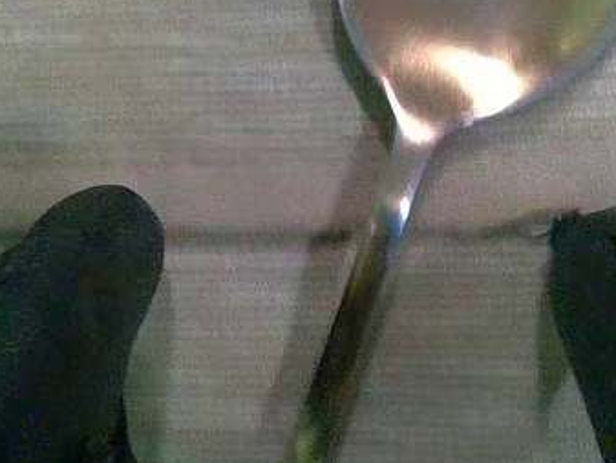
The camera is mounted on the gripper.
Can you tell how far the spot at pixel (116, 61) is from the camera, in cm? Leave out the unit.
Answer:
11.1
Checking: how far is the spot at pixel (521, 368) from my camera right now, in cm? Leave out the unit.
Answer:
10.6
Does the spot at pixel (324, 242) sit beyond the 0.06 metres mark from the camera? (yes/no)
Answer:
yes
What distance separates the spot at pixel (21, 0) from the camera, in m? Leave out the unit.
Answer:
0.111
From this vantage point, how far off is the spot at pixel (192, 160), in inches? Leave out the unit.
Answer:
4.3
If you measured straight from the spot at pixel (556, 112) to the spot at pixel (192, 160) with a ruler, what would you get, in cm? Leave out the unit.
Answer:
5.2
